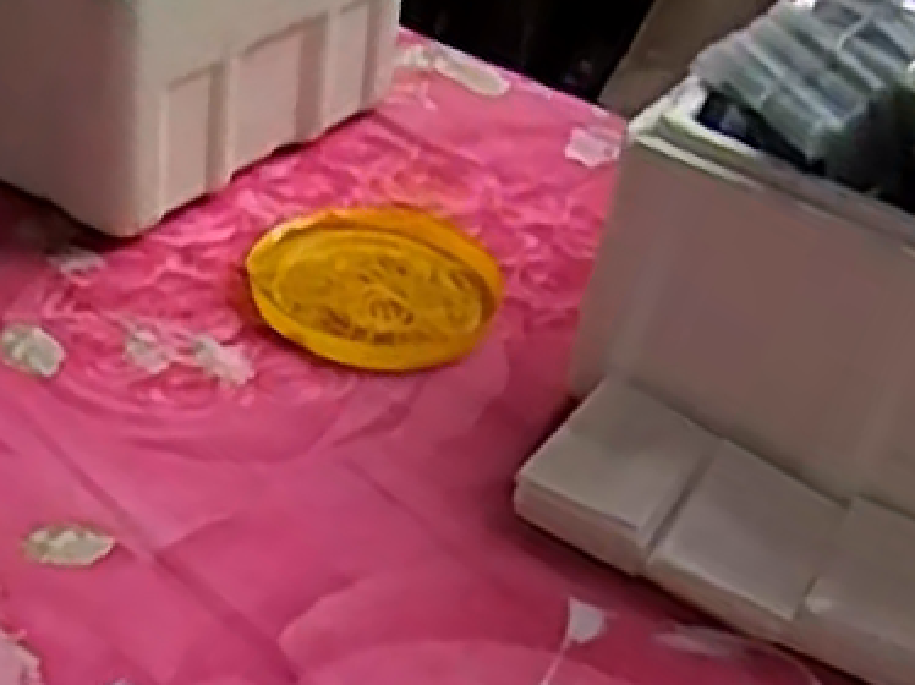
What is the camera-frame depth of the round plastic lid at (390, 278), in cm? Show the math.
Opposite edges: (246, 287), (505, 287)
Actual size across the line of sight ~ 14.0 cm
Apparent size = 505 - 246 = 259 px
Focal length ~ 1500 px
Depth = focal length * actual size / apparent size = 1500 * 14.0 / 259 = 81.1 cm
